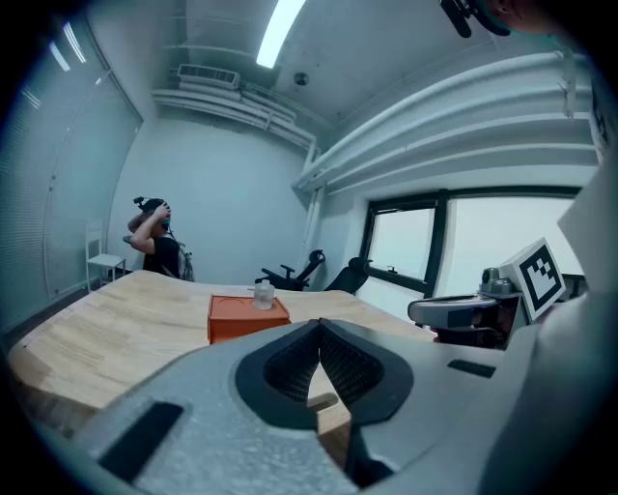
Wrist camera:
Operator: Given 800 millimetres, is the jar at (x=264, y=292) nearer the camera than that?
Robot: Yes
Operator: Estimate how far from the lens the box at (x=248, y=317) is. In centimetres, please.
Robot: ~37.2 centimetres
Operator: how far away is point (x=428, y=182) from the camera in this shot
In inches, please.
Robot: ~39.4 inches
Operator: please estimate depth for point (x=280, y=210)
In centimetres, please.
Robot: ~234.1 centimetres
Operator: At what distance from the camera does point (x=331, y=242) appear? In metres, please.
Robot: ~1.978 metres
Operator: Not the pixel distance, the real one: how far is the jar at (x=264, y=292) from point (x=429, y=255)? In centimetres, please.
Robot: ~134.6 centimetres
